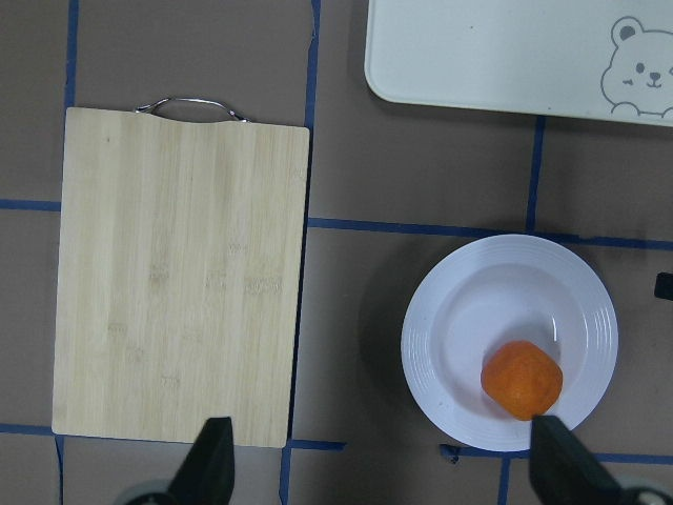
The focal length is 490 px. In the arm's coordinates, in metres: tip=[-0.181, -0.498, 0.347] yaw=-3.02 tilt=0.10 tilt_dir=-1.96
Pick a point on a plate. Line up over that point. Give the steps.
Plate: pixel (506, 288)
Spot straight below the gripper: (338, 299)
Gap right in the picture ≈ 0.177 m
Gap up in the picture ≈ 0.008 m
Picture right, in the arm's axes = (cos(yaw), sin(yaw)) = (cos(-3.02), sin(-3.02)) = (-0.993, -0.121)
Picture up, in the arm's axes = (-sin(yaw), cos(yaw)) = (0.121, -0.993)
Move = gap right × picture right + gap up × picture up = 0.177 × (-0.993, -0.121) + 0.008 × (0.121, -0.993) = (-0.175, -0.029) m
Goal = tip + move = (-0.181, -0.498) + (-0.175, -0.029) = (-0.356, -0.527) m
Distance to move = √((-0.175)² + (-0.029)²) = 0.177 m
Already lined up (within 0.02 m)? 0.177 ≥ 0.02, so no
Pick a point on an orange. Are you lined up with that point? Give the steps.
Orange: pixel (522, 378)
Spot straight below the gripper: (338, 299)
Gap right in the picture ≈ 0.171 m
Gap up in the picture ≈ -0.071 m
Picture right, in the arm's axes = (cos(yaw), sin(yaw)) = (cos(-3.02), sin(-3.02)) = (-0.993, -0.121)
Picture up, in the arm's axes = (-sin(yaw), cos(yaw)) = (0.121, -0.993)
Move = gap right × picture right + gap up × picture up = 0.171 × (-0.993, -0.121) + (-0.071) × (0.121, -0.993) = (-0.178, 0.050) m
Goal = tip + move = (-0.181, -0.498) + (-0.178, 0.050) = (-0.359, -0.448) m
Distance to move = √((-0.178)² + 0.050²) = 0.185 m
Lined up (within 0.02 m)? 0.185 ≥ 0.02, so no
